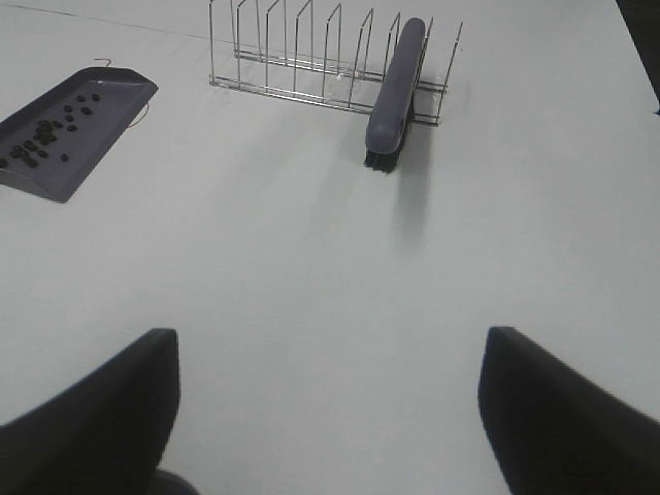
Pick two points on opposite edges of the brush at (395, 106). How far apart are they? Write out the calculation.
Actual size ≈ 17.4 cm
Edges: (373, 168), (424, 27)
Size in pixels = sqrt((424 - 373)^2 + (168 - 27)^2) = 150 px
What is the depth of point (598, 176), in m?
0.58
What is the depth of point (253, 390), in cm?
38.1
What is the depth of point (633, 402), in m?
0.40
